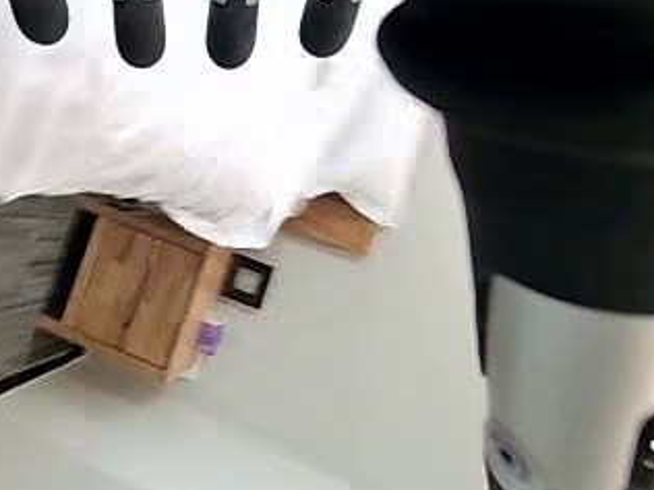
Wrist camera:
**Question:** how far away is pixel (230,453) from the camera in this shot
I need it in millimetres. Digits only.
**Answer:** 1607

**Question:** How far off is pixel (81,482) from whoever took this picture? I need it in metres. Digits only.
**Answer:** 1.310

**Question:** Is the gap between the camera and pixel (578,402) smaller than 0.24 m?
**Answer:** Yep

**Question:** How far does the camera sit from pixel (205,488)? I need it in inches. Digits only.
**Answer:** 54.9

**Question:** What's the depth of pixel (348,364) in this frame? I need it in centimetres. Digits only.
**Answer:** 174.1

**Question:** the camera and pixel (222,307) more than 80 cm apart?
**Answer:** Yep

